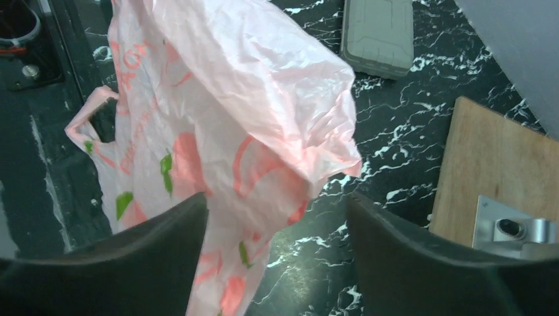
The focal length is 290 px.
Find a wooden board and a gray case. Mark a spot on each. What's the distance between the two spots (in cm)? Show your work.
Wooden board: pixel (488, 165), depth ≈ 47.9 cm
Gray case: pixel (378, 29), depth ≈ 48.0 cm
Difference in the image plane ≈ 29.6 cm
Depth difference = 48.0 - 47.9 = 0.1 cm
Total distance = √(difference in the image plane² + depth difference²) = √(29.6² + 0.1²) = 29.6 cm
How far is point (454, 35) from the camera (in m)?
0.575
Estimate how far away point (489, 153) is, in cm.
48.6
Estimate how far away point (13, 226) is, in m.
0.348
